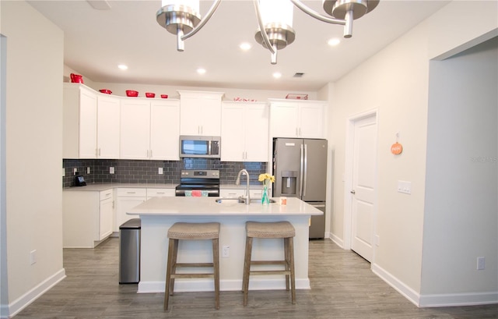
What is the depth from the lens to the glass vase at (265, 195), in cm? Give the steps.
Opposite edges: (265, 184), (265, 204)
Actual span across the line of sight ≈ 23.1 cm
Span in the image = 204 - 184 = 20 px
Focal length ≈ 240 px
Distance = focal length * actual span / span in the image = 240 * 23.1 / 20 = 277.2 cm
